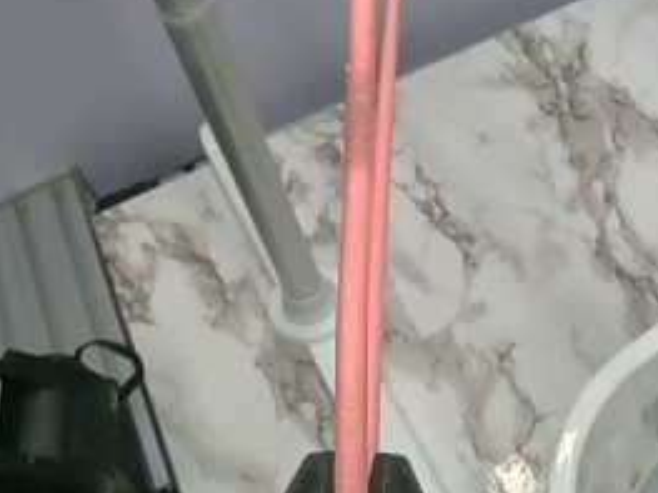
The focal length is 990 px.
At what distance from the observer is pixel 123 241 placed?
2.362 feet

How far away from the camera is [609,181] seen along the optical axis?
65.3cm

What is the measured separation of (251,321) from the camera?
25.72 inches

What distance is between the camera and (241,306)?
0.662m

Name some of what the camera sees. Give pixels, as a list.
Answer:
- pink wire (361, 116)

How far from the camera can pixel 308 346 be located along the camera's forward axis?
605 millimetres

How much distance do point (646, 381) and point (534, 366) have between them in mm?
182

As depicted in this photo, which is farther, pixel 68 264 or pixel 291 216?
pixel 68 264

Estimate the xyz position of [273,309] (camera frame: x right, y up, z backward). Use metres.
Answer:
(-0.034, -0.040, -0.624)

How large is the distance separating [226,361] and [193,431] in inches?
2.03

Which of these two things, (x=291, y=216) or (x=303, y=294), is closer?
(x=291, y=216)

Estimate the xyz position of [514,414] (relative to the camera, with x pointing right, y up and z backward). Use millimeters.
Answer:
(109, -99, -569)

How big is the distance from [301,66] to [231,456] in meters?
0.313

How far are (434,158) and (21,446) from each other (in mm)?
356

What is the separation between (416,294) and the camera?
635 mm

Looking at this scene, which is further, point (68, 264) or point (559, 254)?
point (68, 264)

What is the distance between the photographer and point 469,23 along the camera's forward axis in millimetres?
791

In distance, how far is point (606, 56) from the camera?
720 mm
